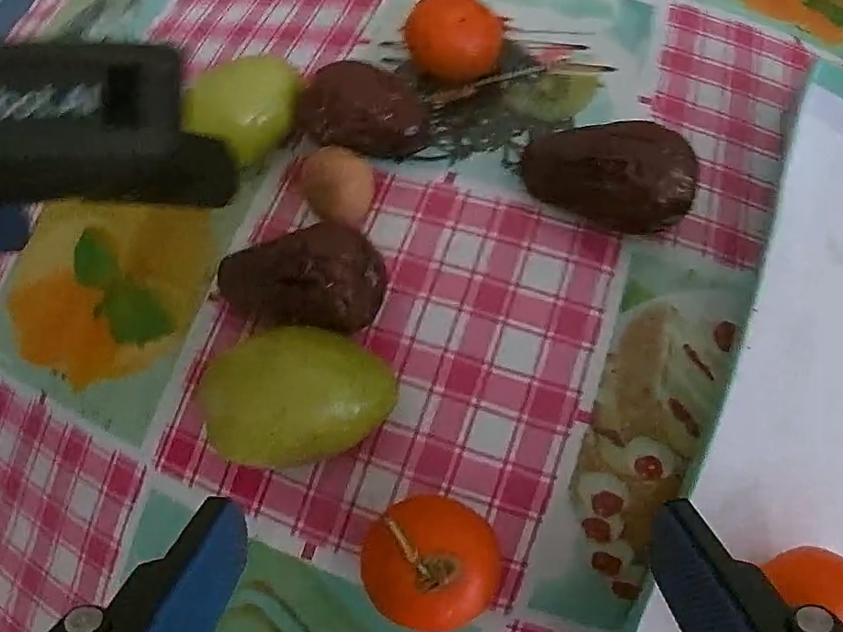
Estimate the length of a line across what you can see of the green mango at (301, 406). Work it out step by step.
Physical size ≈ 3.5 cm
Opposite edges: (273, 329), (320, 459)
Size in pixels = √((320 - 273)² + (459 - 329)²) = 138 px
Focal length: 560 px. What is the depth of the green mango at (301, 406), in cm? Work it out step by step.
Depth = focal length · physical size / size in pixels = 560 · 3.5 / 138 = 14.2 cm
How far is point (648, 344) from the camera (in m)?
0.163
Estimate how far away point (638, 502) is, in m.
0.151
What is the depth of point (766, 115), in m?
0.181
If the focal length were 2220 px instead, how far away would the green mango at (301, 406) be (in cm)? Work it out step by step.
Depth = focal length · physical size / size in pixels = 2220 · 3.5 / 138 = 56.3 cm
